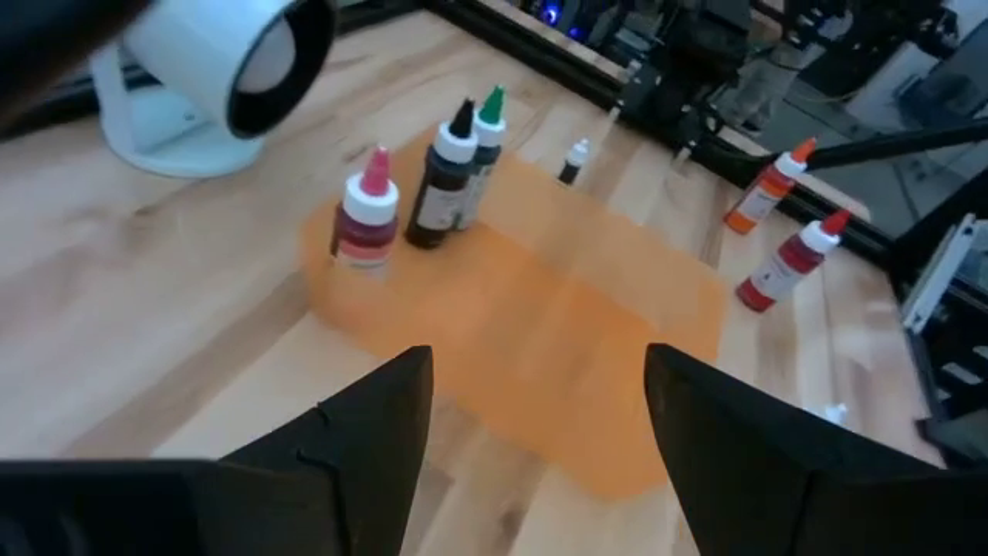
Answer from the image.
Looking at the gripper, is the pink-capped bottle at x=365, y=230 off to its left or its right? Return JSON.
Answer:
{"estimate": "left"}
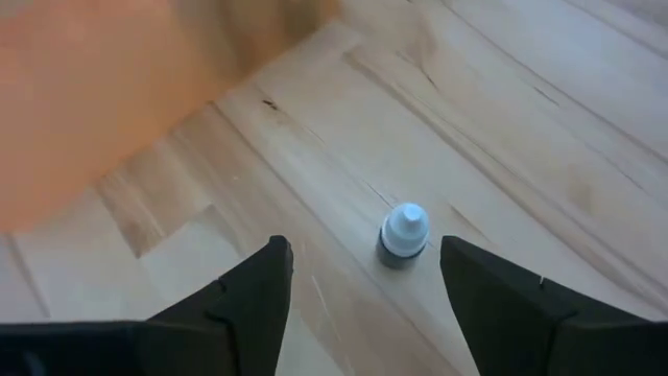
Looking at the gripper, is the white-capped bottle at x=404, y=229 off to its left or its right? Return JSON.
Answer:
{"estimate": "right"}
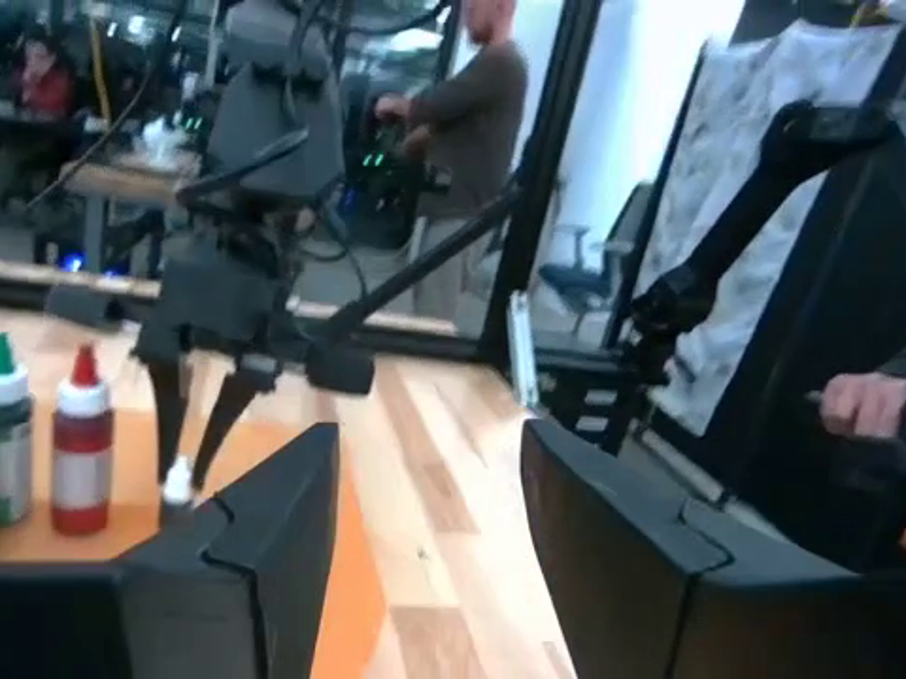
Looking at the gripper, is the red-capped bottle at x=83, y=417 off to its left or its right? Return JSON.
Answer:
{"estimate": "left"}
